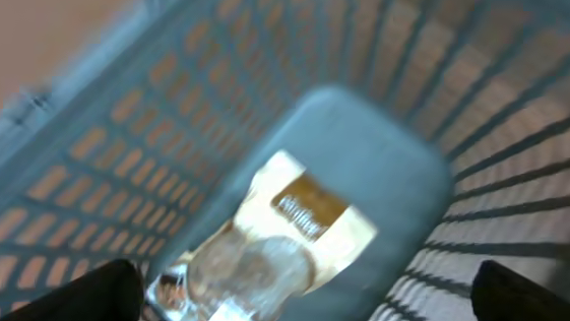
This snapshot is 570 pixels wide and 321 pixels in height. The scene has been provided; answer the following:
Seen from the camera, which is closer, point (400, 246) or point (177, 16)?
point (177, 16)

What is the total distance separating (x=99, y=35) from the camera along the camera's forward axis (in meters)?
0.205

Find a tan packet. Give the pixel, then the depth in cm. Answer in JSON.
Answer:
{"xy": [276, 244], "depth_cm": 38.2}

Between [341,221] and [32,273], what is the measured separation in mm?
296

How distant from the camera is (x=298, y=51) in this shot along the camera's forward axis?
1.187 ft

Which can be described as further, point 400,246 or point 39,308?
point 400,246

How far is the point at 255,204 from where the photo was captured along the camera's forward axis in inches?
15.76

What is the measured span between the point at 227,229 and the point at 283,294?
100 mm

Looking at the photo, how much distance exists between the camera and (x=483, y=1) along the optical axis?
234mm

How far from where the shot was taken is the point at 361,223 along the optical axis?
393 millimetres

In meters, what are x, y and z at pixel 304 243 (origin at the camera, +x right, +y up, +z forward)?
(0.023, -0.096, 0.382)

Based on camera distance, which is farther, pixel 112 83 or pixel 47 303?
pixel 112 83

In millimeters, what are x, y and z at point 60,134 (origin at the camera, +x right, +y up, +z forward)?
(-145, 17, 217)

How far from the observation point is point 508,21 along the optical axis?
22.9cm

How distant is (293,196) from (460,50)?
23.3 centimetres

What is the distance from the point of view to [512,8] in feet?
0.727

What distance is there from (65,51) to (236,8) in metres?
0.123

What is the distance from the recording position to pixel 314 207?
39.5 cm
